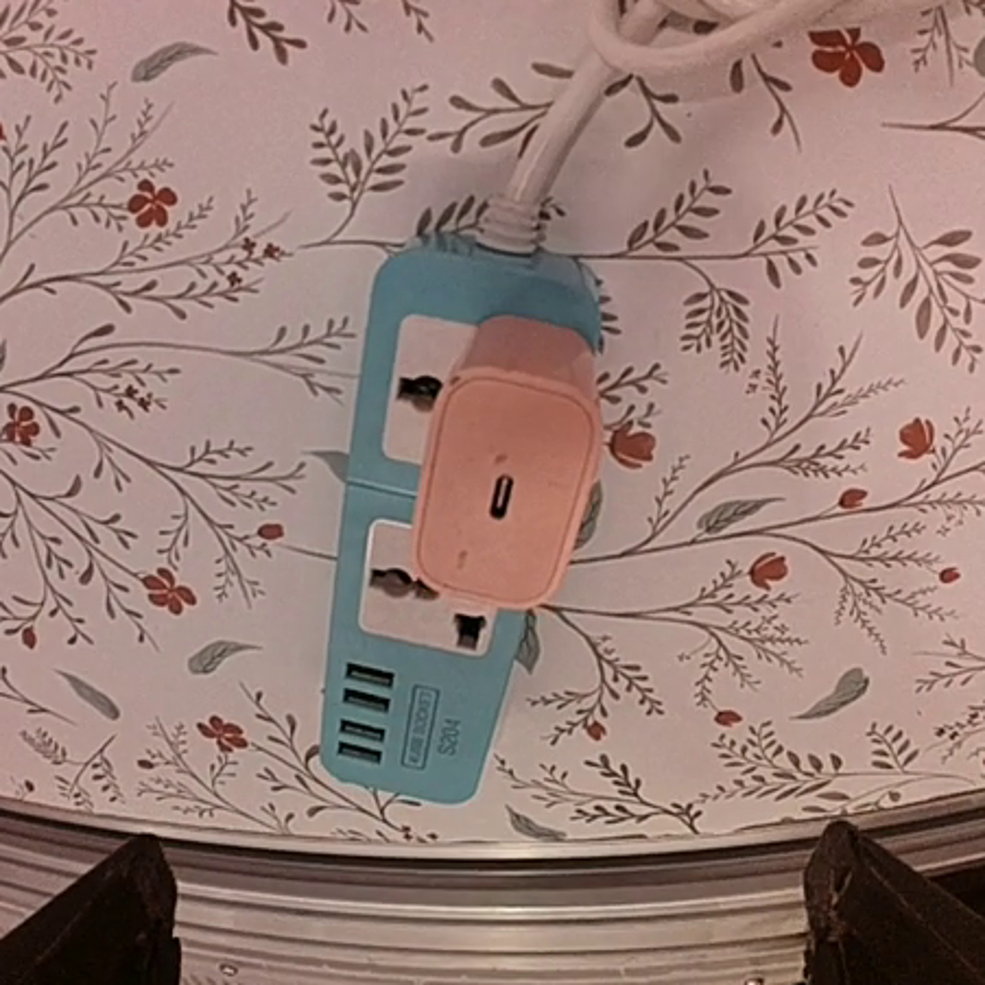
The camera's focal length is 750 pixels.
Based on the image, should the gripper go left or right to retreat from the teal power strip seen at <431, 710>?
right

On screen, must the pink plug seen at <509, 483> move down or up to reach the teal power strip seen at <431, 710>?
down

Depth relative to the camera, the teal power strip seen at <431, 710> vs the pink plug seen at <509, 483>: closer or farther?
farther

